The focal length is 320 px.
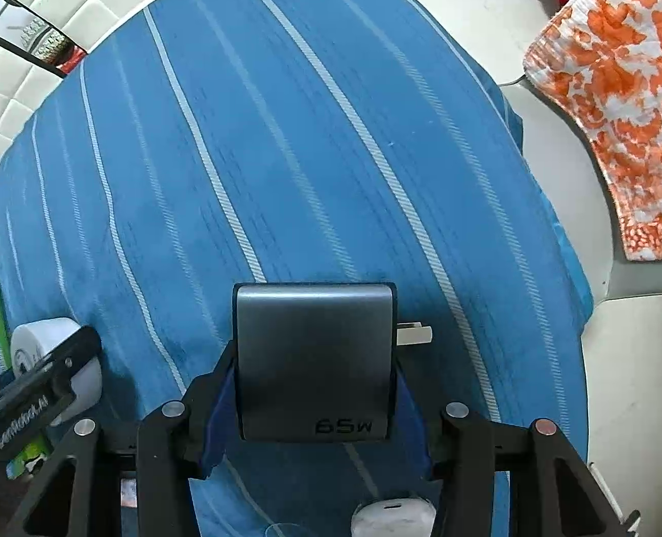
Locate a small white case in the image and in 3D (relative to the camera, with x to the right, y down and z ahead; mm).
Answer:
(393,531), at (32, 125, 109)

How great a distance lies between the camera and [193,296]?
0.439 feet

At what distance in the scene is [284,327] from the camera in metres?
0.100

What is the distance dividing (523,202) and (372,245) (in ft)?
0.227

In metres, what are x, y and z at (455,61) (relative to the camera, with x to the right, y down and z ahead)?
(0.059, -0.095, 0.115)

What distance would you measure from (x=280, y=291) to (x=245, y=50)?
124 millimetres

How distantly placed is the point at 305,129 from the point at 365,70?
0.040 metres

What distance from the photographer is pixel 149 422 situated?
6.5cm

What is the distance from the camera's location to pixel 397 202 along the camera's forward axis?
0.397 ft

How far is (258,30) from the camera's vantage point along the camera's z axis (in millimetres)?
126

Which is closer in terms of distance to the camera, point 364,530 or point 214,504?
point 364,530

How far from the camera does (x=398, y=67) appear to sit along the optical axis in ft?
0.388

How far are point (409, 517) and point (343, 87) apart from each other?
20.0 cm

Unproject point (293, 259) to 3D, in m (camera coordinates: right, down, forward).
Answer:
(-0.015, -0.004, 0.127)

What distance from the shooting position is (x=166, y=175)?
0.442ft

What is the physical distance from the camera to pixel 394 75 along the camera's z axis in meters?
0.119

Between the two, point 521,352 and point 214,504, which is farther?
point 214,504
